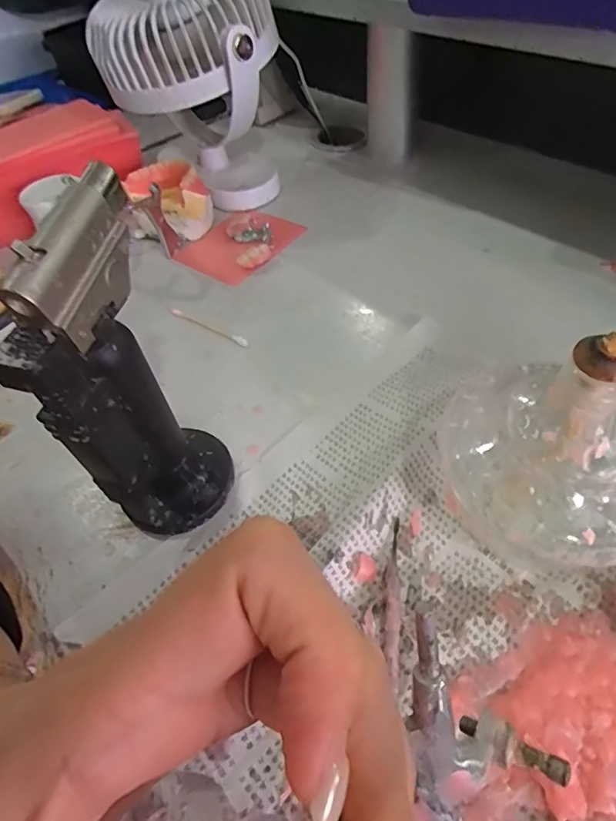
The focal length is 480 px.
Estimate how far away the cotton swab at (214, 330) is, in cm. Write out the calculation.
Edges: (171, 309), (248, 345)
Actual span ≈ 6.0 cm
Apparent span = √((248 - 171)² + (345 - 309)²) = 85 px
Depth = focal length · actual span / apparent span = 480 · 6.0 / 85 = 33.9 cm
